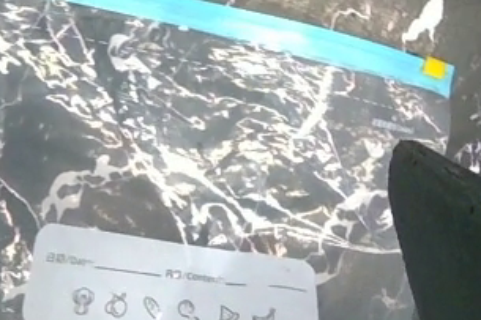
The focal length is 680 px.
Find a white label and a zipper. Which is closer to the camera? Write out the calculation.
White label: at (171, 295), depth ≈ 33.2 cm
Zipper: at (171, 3), depth ≈ 29.3 cm
Depths: 29.3 < 33.2
Answer: zipper
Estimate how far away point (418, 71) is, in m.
0.325
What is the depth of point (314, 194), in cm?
33.8
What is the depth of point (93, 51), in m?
0.306
